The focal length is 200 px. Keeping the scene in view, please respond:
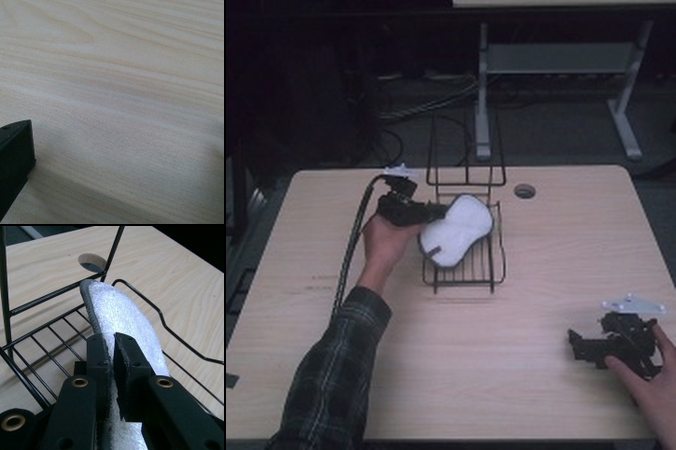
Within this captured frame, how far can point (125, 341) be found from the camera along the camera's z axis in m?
0.099

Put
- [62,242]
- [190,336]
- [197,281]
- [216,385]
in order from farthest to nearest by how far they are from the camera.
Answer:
[197,281], [62,242], [190,336], [216,385]

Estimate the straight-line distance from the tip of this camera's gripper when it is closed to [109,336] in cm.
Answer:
0.8

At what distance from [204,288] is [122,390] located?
35.4 cm

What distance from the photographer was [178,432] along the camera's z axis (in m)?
0.052

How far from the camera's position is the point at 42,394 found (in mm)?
167

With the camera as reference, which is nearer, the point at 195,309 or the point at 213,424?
the point at 213,424

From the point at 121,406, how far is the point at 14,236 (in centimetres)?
169.9

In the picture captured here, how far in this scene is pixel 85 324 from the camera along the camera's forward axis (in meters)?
0.232

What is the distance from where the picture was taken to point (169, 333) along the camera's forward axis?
0.897 feet

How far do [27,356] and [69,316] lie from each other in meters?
0.071

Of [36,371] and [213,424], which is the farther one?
[36,371]

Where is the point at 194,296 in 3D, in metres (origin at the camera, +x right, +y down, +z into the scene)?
(0.137, -0.070, 0.353)

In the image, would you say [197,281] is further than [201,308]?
Yes

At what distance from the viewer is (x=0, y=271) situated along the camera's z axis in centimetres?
10.3

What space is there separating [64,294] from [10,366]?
15.1 cm

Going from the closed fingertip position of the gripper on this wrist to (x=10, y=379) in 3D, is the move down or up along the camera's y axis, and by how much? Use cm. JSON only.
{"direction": "down", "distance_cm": 2.8}

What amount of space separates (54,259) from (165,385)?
0.270 metres

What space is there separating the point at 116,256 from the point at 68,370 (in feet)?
0.782

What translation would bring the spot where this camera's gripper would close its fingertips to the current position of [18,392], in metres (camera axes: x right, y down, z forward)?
(-0.076, 0.038, 0.048)

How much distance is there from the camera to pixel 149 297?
1.015 feet

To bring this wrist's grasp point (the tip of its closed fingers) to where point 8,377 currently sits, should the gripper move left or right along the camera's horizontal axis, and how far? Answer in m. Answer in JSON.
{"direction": "left", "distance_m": 0.087}

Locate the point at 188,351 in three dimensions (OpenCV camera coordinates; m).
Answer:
(0.096, 0.017, 0.267)

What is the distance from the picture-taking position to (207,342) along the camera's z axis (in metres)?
0.291

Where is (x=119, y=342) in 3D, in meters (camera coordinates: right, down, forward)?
(0.003, 0.002, 0.097)

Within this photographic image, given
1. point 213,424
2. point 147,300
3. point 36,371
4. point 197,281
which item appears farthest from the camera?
point 197,281

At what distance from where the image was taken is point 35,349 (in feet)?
0.629
